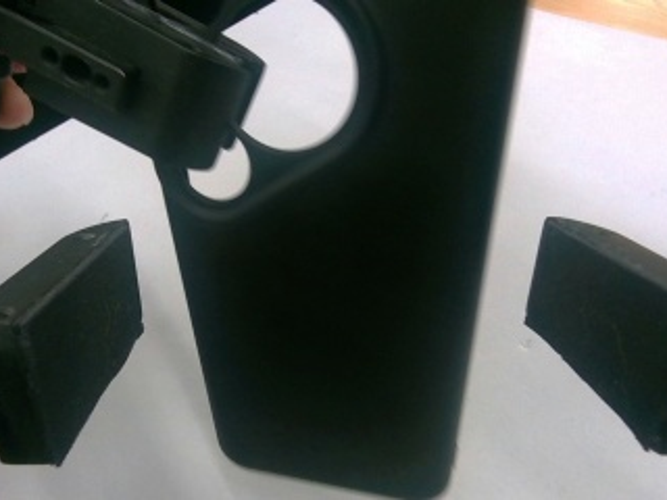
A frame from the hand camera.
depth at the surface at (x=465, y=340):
11.1 centimetres
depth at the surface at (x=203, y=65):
7.0 centimetres
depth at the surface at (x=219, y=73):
7.2 centimetres
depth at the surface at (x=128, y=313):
9.9 centimetres
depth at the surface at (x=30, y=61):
6.8 centimetres
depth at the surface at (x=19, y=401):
7.4 centimetres
